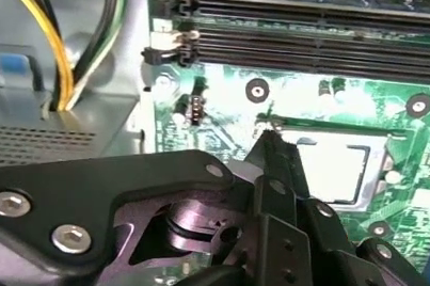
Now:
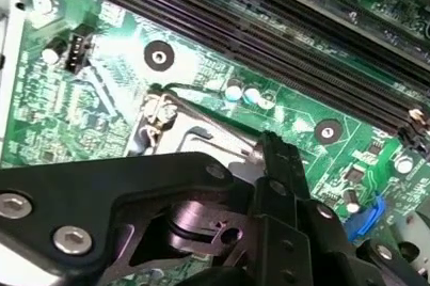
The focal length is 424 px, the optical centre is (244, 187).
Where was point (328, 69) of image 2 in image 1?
[400, 53]
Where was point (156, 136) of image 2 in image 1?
hidden
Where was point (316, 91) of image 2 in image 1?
[396, 74]
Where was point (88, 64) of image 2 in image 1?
[205, 115]
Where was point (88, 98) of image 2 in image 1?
[211, 141]
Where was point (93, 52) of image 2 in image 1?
[207, 105]
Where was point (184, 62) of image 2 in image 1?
[278, 88]
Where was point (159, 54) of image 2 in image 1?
[257, 89]
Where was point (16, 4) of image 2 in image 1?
[144, 89]
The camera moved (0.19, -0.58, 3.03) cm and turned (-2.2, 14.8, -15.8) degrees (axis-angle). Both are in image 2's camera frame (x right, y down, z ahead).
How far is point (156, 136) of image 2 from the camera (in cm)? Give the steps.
In image 1: hidden, so can't triangulate
Depth by eye ≈ 17.8 cm
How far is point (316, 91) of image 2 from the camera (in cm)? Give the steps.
In image 1: (396, 74)
Lens distortion: small
Without the rotation = (396, 74) rotated by (2.2, -14.8, 15.8) degrees = (308, 93)
Shift in x = 308 - 316 = -8 px, too small to triangulate
Depth by eye ≈ 16.4 cm
